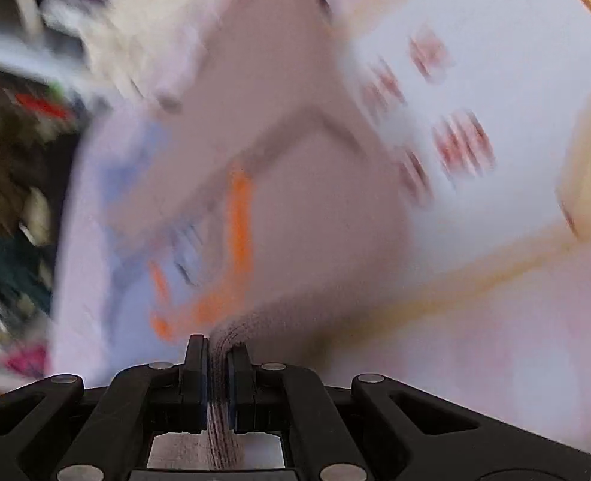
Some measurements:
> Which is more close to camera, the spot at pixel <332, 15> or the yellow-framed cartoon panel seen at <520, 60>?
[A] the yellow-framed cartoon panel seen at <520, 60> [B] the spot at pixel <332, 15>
A
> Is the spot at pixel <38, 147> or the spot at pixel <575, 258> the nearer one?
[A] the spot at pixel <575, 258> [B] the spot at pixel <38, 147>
A
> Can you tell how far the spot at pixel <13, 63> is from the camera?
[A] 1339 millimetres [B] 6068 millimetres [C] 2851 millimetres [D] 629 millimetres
D
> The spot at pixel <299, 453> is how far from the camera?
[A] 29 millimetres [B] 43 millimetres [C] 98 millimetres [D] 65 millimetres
D
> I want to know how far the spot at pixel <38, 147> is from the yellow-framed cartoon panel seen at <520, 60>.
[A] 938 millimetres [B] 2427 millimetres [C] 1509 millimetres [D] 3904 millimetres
A
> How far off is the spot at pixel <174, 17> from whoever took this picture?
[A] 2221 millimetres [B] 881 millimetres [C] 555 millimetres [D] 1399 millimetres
C
